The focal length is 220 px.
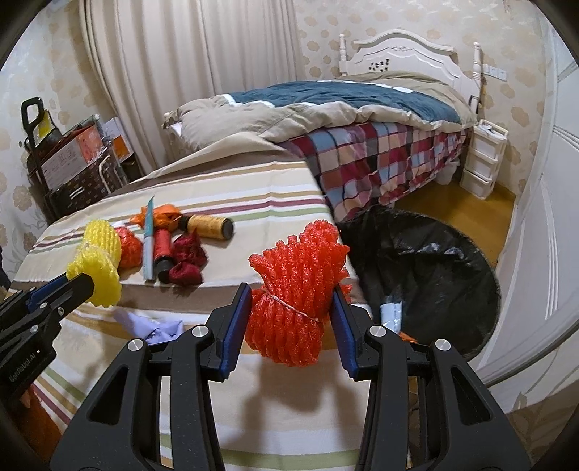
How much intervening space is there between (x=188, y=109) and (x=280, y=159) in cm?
87.9

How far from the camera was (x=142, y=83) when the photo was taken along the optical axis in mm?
1236

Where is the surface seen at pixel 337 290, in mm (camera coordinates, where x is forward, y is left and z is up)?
(104, -23, -27)

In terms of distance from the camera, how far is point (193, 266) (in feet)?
0.646

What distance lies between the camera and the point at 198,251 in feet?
0.686

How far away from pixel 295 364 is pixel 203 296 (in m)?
0.115

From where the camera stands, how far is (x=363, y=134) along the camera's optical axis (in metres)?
0.618

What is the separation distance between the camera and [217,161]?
389 mm

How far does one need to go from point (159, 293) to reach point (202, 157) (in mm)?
285

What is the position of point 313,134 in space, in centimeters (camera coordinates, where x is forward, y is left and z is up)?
(53.6, -6.1, 25.5)

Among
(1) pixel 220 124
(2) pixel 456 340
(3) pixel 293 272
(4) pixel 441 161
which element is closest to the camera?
(3) pixel 293 272

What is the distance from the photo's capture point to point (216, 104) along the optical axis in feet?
3.164

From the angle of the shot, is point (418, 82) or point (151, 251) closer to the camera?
point (151, 251)

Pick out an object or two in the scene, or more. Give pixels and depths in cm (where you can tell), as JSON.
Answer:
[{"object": "teal tube", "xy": [148, 238], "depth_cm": 20.3}, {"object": "yellow-brown spool", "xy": [208, 225], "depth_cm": 23.0}, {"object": "red bottle", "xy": [161, 253], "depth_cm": 20.1}, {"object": "lilac cloth", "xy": [159, 332], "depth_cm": 13.9}, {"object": "orange-red net", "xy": [128, 247]}, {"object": "black bag", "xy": [427, 275], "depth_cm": 33.3}]

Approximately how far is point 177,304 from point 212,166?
285 millimetres

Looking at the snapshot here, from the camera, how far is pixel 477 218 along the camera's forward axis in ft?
3.662

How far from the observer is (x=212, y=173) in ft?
1.225

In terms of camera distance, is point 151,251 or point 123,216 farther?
point 123,216
